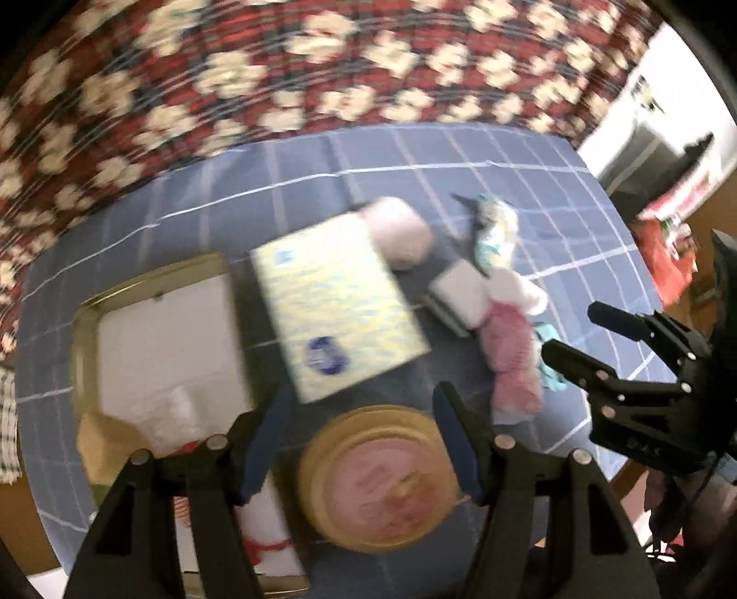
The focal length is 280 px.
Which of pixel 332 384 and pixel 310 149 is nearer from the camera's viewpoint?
pixel 332 384

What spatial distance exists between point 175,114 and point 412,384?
1.309ft

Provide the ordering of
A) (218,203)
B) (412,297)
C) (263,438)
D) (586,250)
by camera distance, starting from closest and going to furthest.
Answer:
(263,438) → (412,297) → (218,203) → (586,250)

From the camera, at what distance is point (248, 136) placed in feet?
1.02

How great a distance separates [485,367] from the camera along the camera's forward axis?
24.5 cm

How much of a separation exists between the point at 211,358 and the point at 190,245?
137 mm

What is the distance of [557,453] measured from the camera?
218 millimetres

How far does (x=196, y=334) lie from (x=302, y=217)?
163mm

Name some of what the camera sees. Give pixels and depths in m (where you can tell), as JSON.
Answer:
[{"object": "white block", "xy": [461, 300], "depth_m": 0.233}, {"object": "yellow sponge", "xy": [98, 443]}, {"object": "tray", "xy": [84, 323]}, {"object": "pink cloth", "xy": [511, 360], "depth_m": 0.208}, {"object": "tissue pack", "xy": [336, 304], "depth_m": 0.197}, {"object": "round yellow-rimmed pink cushion", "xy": [378, 475], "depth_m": 0.163}]

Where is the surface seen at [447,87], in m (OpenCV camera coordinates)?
(0.133, -0.349, 0.311)

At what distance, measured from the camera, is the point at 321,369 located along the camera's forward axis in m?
0.18

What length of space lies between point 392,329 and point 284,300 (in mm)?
80

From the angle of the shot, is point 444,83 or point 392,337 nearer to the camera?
point 392,337

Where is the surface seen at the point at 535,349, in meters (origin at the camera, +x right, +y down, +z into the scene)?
(0.156, 0.031, 0.213)

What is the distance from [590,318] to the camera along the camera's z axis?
6.76 inches

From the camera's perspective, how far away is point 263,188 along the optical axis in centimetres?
29.7

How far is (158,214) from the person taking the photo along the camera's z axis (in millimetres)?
276

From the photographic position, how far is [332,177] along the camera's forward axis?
31.0cm
